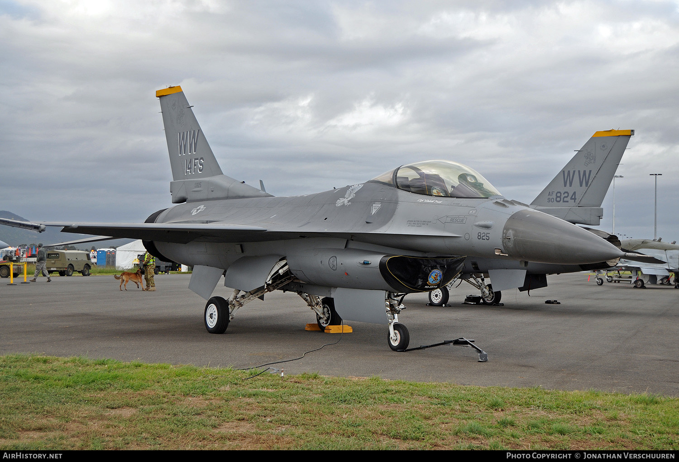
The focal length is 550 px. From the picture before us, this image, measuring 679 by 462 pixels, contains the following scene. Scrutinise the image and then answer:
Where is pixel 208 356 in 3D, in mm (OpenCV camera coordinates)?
(-1858, 1787, 7824)

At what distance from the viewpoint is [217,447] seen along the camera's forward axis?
12.3 ft

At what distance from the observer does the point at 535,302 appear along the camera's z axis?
19.2m

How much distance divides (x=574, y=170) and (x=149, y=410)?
15465 millimetres

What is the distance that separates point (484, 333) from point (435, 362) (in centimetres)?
375

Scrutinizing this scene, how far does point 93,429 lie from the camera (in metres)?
4.04

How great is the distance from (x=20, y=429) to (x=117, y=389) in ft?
4.36

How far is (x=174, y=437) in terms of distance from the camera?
12.9 feet

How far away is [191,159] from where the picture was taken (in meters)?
13.8

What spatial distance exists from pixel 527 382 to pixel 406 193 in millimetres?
3672

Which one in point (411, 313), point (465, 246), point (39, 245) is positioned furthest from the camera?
point (39, 245)

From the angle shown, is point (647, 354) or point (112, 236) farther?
point (112, 236)

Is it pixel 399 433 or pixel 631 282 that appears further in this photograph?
pixel 631 282

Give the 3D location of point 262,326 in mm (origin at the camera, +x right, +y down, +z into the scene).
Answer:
(-1632, 2036, 11695)

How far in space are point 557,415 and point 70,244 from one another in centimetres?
1185

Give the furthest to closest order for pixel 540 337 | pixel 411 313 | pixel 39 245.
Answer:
pixel 39 245
pixel 411 313
pixel 540 337

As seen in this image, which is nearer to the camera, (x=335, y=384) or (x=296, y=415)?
(x=296, y=415)

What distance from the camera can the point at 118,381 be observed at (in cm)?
563

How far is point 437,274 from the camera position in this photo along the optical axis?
28.3ft

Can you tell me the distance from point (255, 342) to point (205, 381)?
141 inches

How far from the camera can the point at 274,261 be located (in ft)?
32.8

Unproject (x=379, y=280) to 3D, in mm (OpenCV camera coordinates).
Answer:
(614, 766, 8422)

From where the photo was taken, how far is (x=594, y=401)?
5098 mm
